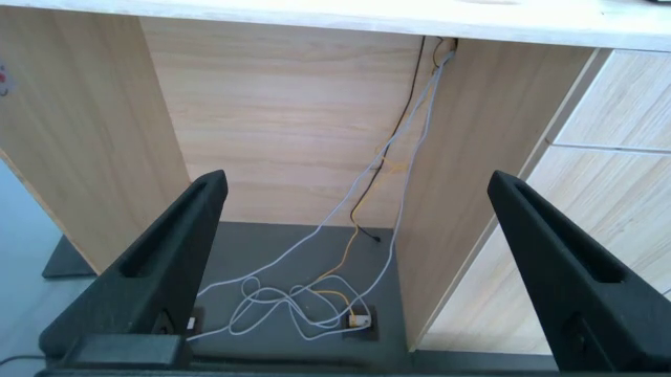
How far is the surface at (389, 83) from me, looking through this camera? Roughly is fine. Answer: Maybe 93 centimetres.
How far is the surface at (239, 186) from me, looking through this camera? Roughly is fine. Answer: Maybe 123 centimetres.
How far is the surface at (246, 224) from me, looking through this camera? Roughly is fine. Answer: Maybe 135 centimetres.
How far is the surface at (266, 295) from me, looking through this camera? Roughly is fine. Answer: Maybe 117 centimetres.
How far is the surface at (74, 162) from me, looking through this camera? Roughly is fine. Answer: Maybe 63 centimetres.
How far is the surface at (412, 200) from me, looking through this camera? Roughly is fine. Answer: Maybe 111 centimetres.
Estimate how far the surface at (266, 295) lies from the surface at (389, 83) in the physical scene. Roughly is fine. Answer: Straight line: 77 centimetres.
